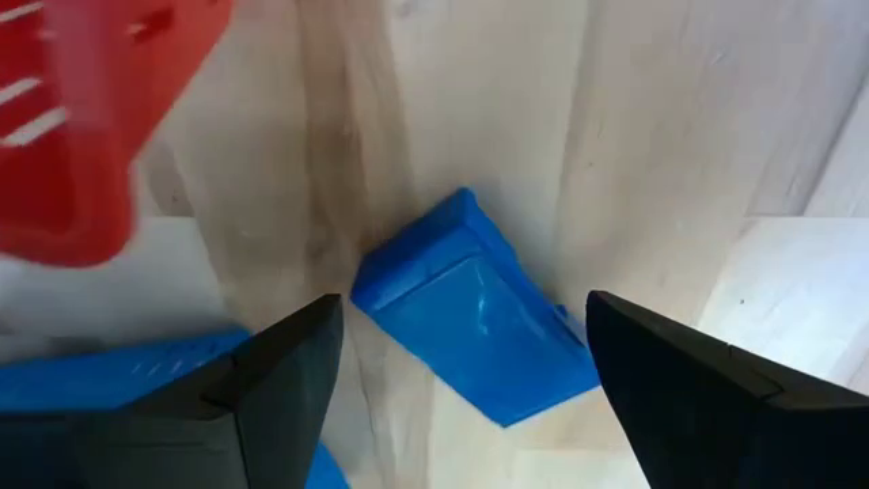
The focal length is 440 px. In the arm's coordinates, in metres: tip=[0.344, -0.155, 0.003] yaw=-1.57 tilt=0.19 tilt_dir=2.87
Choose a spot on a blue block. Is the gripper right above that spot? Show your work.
Blue block: pixel (474, 323)
Where the gripper would land: (475, 316)
Error right in the image: about 0.000 m
Error up in the image: about 0.001 m
Image right, in the arm's axes = (cos(yaw), sin(yaw)) = (cos(-1.57), sin(-1.57)) = (0.001, -1.000)
Image up, in the arm's axes = (-sin(yaw), cos(yaw)) = (1.000, 0.001)
Move = error right * image right + error up * image up = 0.000 * (0.001, -1.000) + 0.001 * (1.000, 0.001) = (0.001, 0.000) m
New position = tip + move = (0.344, -0.155) + (0.001, 0.000) = (0.345, -0.155) m
Distance to move = sqrt(0.001^2 + 0.000^2) = 0.001 m
Lined up (within 0.02 m)? 0.001 < 0.02, so yes
